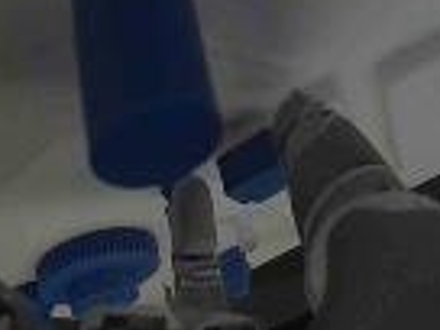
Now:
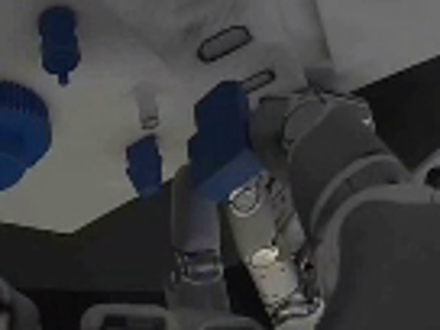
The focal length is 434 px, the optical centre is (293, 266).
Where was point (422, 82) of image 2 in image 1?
out of view
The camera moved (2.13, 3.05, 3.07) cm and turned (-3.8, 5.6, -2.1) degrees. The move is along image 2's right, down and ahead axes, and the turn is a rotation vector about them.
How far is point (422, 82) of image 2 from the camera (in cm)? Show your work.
In image 1: out of view, so can't triangulate
Depth by eye: about 30.3 cm
